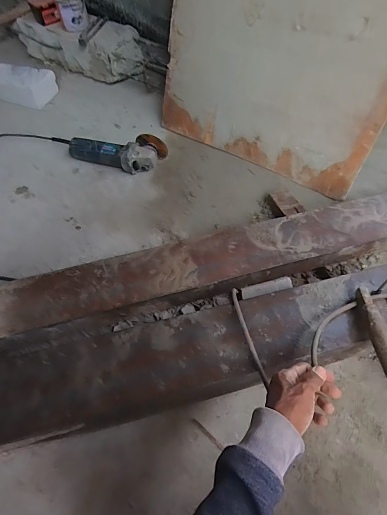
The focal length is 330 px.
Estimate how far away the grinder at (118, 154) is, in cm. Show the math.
Edge pixels: (70, 155), (168, 150)
Real span ≈ 28.0 cm
Apparent span = √((168 - 70)² + (155 - 150)²) = 98 px
Distance from the camera = focal length · real span / apparent span = 330 · 28.0 / 98 = 94.3 cm
